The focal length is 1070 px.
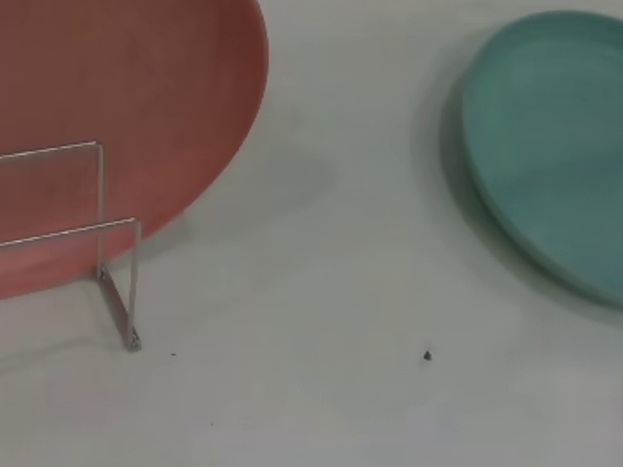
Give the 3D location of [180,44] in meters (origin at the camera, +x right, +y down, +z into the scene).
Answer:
(-0.051, -0.074, 0.427)

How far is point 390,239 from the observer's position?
21.27 inches

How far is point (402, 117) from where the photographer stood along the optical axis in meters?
0.59

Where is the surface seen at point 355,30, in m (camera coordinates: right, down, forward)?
(0.024, -0.114, 0.614)

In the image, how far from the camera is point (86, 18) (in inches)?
15.61

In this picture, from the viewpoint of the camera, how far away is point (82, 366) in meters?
0.46

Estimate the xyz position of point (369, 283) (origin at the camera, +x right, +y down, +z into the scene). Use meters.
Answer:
(0.028, 0.024, 0.522)

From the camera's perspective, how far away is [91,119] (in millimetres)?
440

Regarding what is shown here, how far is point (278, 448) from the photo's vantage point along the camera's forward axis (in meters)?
0.46

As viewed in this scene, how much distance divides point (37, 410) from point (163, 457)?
5.5 cm

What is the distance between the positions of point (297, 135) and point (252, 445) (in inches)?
7.00

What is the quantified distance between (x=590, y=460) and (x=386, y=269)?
13.4 cm

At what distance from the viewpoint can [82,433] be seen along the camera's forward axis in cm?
43.9

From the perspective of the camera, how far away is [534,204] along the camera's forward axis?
0.57 m

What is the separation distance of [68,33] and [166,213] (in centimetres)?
10.1

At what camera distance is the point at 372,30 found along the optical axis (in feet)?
2.03

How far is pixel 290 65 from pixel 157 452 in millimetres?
237

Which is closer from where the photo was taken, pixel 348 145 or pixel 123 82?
pixel 123 82

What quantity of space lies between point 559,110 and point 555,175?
47mm
